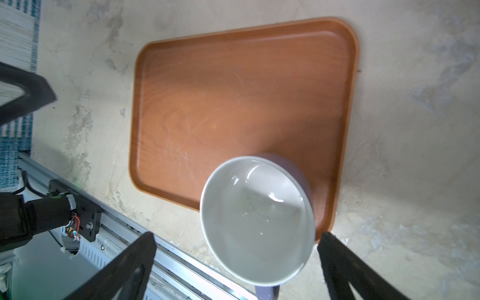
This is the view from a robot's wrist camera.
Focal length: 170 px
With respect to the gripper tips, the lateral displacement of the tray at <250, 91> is 0.8 in to the right.
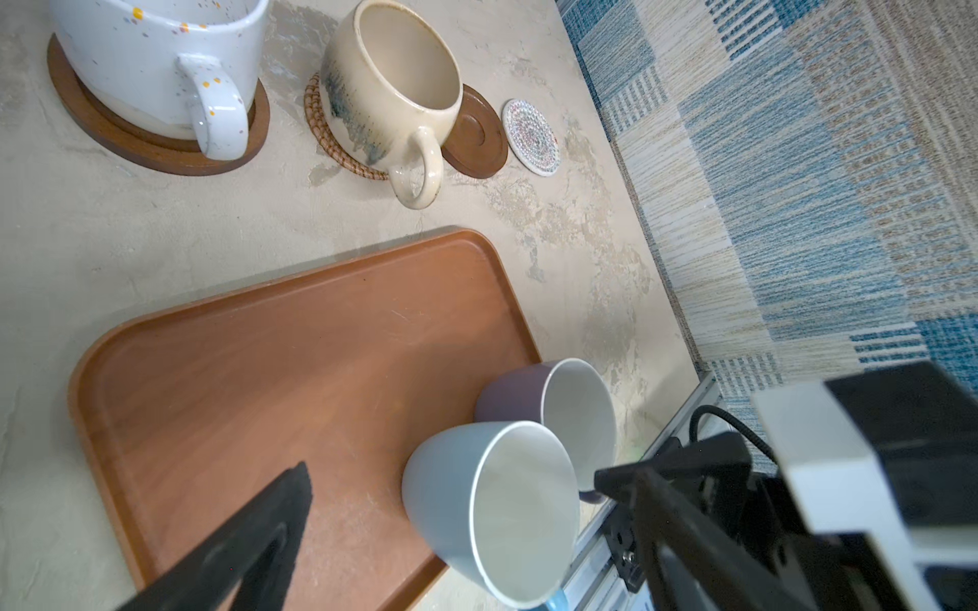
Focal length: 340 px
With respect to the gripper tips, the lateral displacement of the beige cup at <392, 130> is 2.0 in to the left.
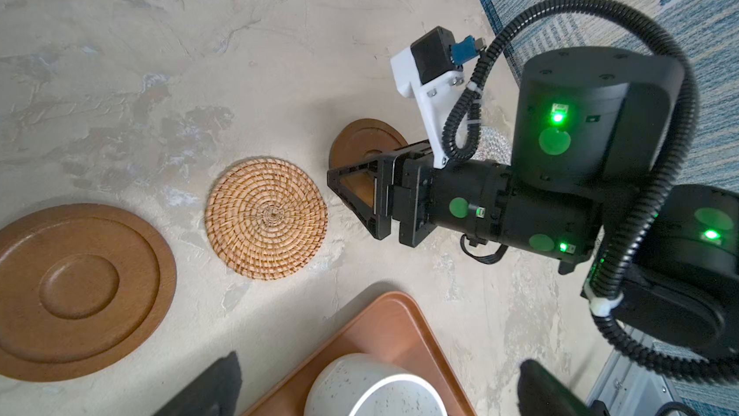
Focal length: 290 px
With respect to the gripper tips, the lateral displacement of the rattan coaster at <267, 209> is 3.9 in to the left.
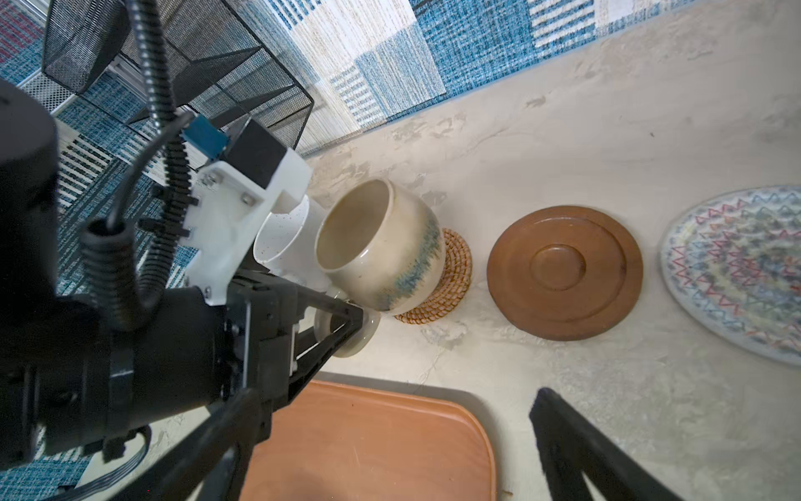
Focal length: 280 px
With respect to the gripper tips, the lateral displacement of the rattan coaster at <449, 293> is 2.1 in to the right.
